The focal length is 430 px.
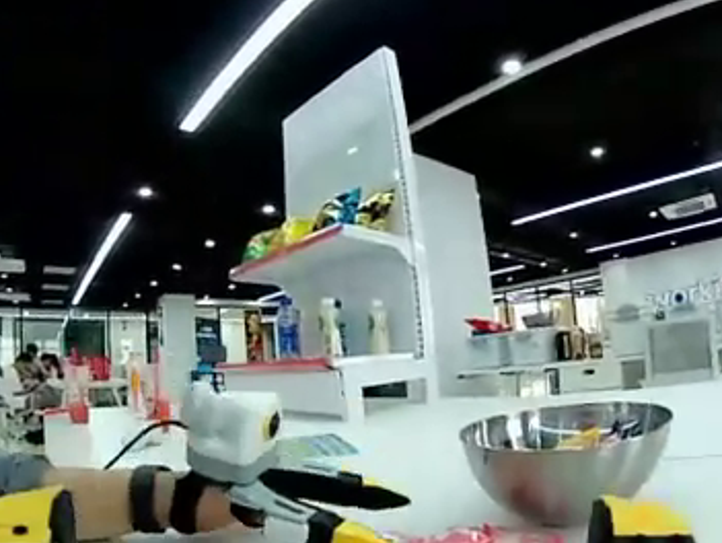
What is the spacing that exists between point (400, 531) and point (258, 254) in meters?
1.39

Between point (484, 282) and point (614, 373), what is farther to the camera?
point (484, 282)

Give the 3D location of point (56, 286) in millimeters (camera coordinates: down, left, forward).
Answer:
(182, 4704, 5534)

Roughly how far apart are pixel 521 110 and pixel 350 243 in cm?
304.4

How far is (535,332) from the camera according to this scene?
102.35 inches

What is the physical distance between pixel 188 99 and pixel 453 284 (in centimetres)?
254.0

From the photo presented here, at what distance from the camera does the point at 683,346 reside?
1.76 m

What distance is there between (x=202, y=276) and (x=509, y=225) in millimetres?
4331

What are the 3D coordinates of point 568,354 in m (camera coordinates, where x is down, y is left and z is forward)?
(0.506, -1.320, 2.484)

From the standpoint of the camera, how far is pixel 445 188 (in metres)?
3.71

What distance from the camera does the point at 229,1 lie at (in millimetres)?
2116

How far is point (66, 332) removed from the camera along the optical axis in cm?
557.0

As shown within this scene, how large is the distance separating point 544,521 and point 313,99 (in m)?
1.94

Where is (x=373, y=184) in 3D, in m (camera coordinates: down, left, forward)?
(-0.319, -0.047, 1.564)

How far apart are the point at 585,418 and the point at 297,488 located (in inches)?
12.10

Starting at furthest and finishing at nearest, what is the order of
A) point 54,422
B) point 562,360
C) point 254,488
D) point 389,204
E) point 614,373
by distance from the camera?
point 562,360 → point 614,373 → point 389,204 → point 54,422 → point 254,488

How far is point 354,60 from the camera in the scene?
9.425ft

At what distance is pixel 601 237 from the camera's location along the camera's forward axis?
19.770ft

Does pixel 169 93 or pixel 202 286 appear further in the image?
pixel 202 286

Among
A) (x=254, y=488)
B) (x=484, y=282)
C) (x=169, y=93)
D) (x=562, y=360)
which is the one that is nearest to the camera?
(x=254, y=488)

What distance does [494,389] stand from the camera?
299.8 cm

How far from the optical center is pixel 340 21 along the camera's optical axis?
2.50m
